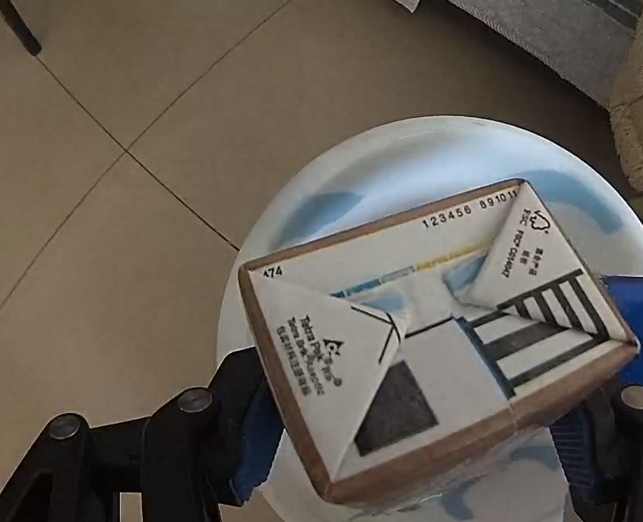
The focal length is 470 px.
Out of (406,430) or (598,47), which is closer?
(406,430)

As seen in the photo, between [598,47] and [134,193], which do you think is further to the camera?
[134,193]

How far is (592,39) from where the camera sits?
1.228 ft

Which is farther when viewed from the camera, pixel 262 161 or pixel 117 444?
pixel 262 161

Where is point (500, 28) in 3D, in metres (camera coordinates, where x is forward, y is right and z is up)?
(0.446, 0.192, 0.256)

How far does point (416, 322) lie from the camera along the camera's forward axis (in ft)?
0.26

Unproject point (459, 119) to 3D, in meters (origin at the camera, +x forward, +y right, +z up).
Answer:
(0.177, 0.055, 0.056)

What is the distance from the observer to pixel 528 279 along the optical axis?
7.9cm

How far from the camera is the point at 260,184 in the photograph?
1.665ft

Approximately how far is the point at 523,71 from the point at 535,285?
1.837 feet

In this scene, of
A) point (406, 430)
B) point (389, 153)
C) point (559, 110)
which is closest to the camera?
point (406, 430)

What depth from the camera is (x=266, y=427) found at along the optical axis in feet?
0.30

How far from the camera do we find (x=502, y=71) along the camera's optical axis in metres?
0.53

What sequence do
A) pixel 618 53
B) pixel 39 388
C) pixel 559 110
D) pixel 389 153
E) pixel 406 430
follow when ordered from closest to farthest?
pixel 406 430 → pixel 389 153 → pixel 618 53 → pixel 39 388 → pixel 559 110

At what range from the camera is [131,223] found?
0.50 metres

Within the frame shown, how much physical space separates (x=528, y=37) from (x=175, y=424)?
50.8 cm

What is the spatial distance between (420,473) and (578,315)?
0.126 ft

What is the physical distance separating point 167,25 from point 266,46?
0.16m

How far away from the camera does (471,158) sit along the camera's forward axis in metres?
0.19

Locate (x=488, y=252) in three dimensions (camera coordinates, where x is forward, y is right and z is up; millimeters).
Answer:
(83, 31, 1)

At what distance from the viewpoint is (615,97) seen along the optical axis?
285mm

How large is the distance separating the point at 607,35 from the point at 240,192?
41.7 cm

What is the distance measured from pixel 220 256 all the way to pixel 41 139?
30.7 cm
